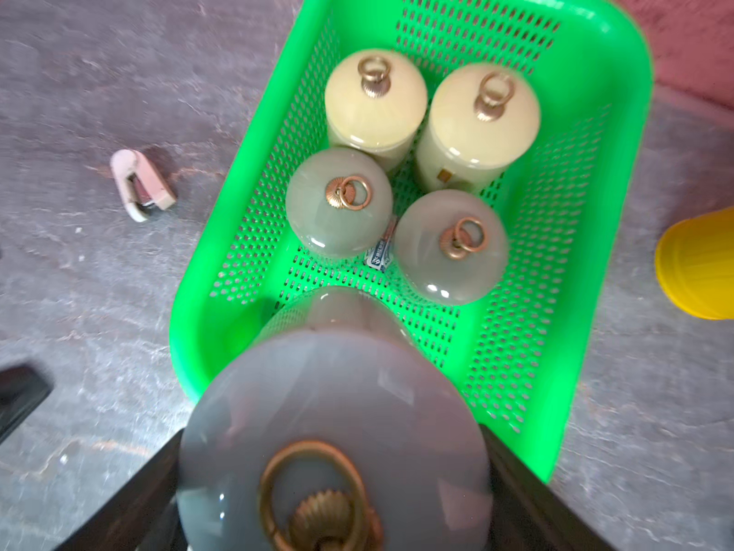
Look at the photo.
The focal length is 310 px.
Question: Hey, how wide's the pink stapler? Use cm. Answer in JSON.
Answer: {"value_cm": 4.2}

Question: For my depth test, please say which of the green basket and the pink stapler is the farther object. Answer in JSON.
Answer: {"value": "pink stapler"}

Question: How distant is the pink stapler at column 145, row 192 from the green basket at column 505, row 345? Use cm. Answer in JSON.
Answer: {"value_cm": 36.0}

